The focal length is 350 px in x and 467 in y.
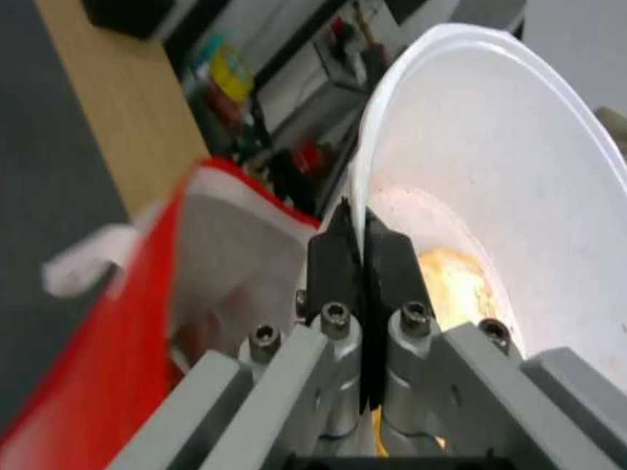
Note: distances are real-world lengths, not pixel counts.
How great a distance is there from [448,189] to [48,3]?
1.970 feet

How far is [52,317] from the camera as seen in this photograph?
39.9cm

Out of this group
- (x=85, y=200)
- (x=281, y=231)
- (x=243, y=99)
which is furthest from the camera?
(x=243, y=99)

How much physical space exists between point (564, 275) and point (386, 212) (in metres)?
0.113

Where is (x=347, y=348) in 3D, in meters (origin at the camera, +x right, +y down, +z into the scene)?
(0.008, 0.021, 0.087)

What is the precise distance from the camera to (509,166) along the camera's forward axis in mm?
201

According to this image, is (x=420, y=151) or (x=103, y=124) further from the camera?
(x=103, y=124)

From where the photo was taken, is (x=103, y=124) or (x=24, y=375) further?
(x=103, y=124)

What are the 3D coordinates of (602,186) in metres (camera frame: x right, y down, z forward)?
(0.160, -0.020, 0.189)

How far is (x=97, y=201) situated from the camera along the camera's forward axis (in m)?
0.479

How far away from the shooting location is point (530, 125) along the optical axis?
0.618 ft

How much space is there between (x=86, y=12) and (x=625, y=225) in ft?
2.337

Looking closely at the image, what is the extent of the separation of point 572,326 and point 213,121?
98.5cm

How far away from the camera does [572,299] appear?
20.4 centimetres

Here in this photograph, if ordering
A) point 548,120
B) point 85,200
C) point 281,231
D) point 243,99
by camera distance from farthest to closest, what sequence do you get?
point 243,99 → point 85,200 → point 281,231 → point 548,120

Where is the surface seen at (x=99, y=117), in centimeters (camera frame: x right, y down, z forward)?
(-32.0, -13.2, 52.4)

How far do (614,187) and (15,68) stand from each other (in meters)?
0.613

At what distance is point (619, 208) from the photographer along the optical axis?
18.8 centimetres

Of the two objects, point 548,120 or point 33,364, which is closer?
point 548,120

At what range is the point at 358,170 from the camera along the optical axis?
0.128 metres

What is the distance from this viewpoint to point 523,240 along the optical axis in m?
0.213

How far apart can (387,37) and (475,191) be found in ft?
7.689

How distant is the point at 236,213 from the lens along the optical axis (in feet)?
1.023
